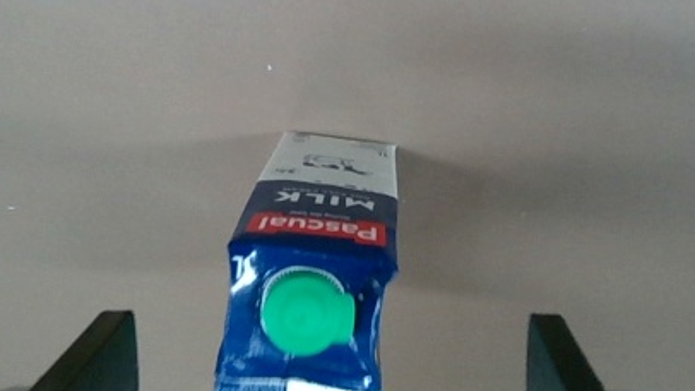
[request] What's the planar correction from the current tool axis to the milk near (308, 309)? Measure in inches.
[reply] It's 0.6 inches to the left and 1.0 inches down in the gripper's frame.
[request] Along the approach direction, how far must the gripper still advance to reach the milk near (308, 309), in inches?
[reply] About 3.5 inches.
